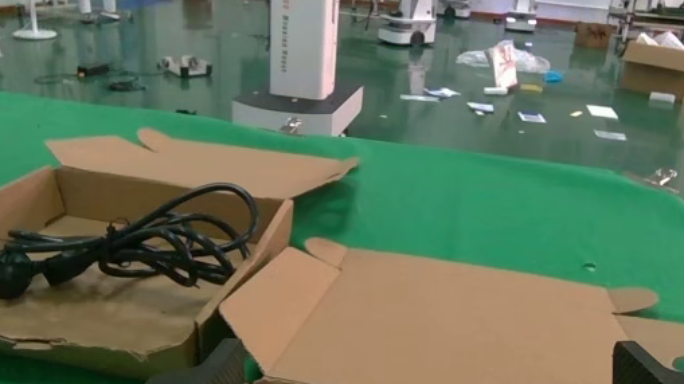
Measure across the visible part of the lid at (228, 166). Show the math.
Real span ~ 31.1 cm
Edge pixels: (49, 141), (329, 181)
Span in pixels = sqrt((329 - 49)**2 + (181 - 141)**2) = 283 px
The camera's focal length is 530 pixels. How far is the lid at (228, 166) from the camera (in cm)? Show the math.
Distance = focal length * real span / span in pixels = 530 * 31.1 / 283 = 58.2 cm
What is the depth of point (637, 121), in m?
3.762
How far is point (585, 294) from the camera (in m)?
0.462
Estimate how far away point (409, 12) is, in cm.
550.3
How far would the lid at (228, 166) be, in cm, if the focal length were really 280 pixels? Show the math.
Distance = focal length * real span / span in pixels = 280 * 31.1 / 283 = 30.8 cm
